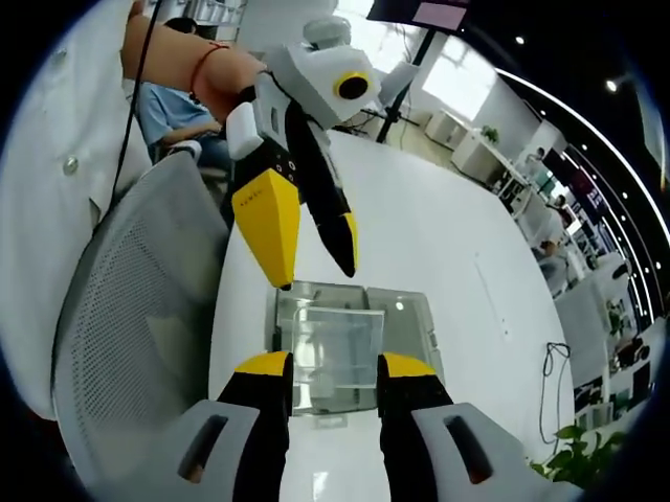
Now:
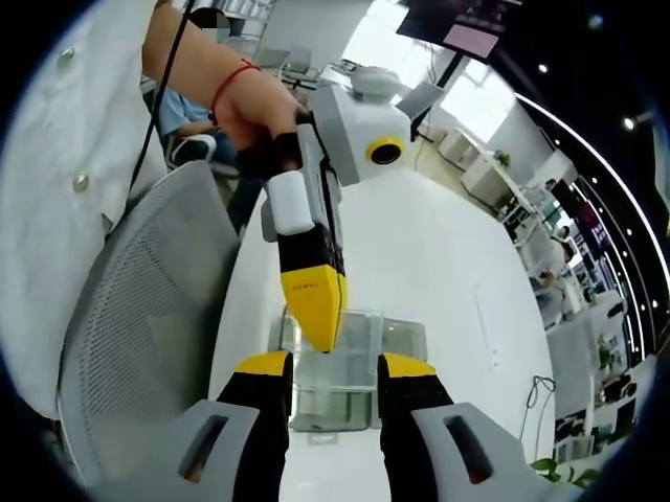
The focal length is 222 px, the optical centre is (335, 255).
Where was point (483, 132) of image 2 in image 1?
[467, 110]
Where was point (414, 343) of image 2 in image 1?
[417, 314]
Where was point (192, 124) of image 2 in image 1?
[176, 132]
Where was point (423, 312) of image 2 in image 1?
[424, 283]
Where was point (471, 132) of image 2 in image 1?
[456, 111]
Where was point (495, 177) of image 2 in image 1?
[485, 153]
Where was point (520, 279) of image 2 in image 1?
[521, 248]
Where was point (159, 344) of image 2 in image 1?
[156, 337]
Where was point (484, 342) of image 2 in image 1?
[491, 311]
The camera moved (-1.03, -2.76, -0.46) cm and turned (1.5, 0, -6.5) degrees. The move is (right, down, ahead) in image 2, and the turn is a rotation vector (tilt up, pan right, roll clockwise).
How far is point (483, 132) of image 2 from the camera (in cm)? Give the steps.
Match in image 1: (467, 110)
Lens distortion: too large to triangulate
Depth by eye ≈ 370.7 cm
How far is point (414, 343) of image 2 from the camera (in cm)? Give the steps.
Match in image 1: (417, 314)
Lens distortion: too large to triangulate
Depth by eye ≈ 32.6 cm
